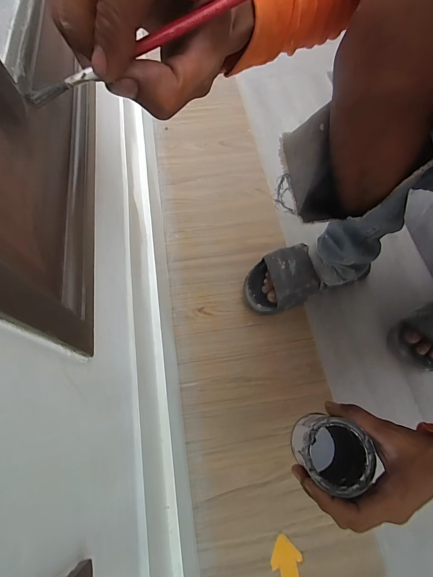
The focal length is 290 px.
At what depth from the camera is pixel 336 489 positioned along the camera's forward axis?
25.3 cm

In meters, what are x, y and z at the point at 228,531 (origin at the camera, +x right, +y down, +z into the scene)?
(0.019, 0.384, 0.451)

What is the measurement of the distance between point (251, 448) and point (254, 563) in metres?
0.149

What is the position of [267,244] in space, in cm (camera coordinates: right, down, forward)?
(12.0, -10.5, 67.1)

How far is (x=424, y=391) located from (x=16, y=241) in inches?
25.89

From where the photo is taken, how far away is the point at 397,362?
55.8 cm

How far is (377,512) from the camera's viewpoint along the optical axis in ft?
0.789

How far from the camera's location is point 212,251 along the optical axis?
2.189 feet

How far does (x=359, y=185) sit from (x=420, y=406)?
42.4 centimetres

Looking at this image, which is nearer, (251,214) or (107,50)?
(107,50)

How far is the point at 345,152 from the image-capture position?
0.315 metres

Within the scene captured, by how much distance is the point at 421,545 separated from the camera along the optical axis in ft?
1.488

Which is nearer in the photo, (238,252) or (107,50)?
(107,50)

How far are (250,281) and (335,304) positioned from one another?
18.3 cm

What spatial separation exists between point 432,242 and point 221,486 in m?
0.690

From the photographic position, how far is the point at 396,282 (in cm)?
61.4

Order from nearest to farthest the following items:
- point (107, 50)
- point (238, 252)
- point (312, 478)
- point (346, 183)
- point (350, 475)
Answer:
point (107, 50) → point (312, 478) → point (350, 475) → point (346, 183) → point (238, 252)

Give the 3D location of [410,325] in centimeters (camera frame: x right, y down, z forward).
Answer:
(36.7, 7.0, 54.0)

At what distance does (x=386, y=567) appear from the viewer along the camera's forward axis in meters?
0.420

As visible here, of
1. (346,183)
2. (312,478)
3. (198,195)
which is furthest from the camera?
(198,195)

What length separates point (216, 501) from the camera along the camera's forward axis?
46.7cm

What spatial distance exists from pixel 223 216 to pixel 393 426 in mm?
554

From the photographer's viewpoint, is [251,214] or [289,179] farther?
[251,214]
